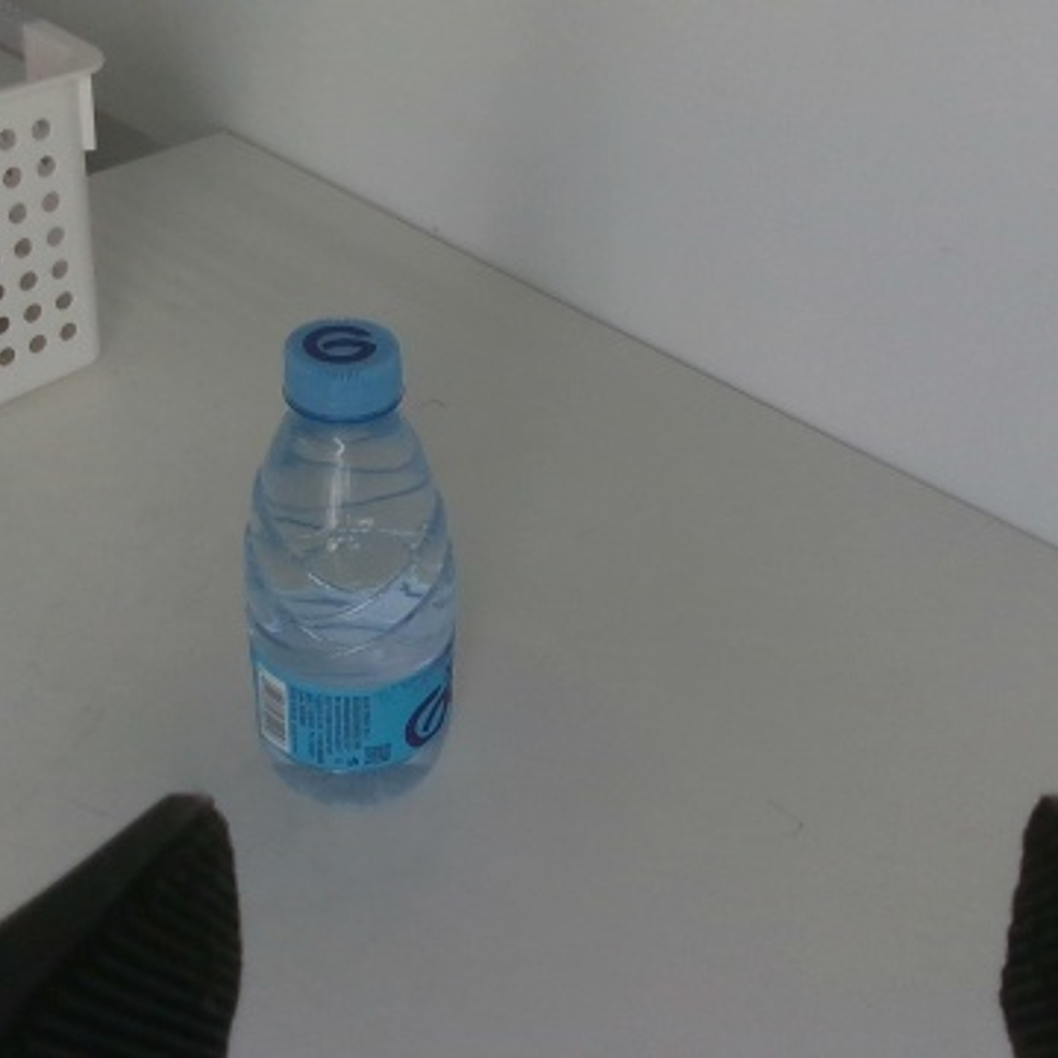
Does the bottle measure wider than 1 inch across?
1) No
2) Yes
2) Yes
please estimate depth for the bottle
1) 5.4 inches
2) 3.3 inches
3) 14.3 inches
4) 8.7 inches
3) 14.3 inches
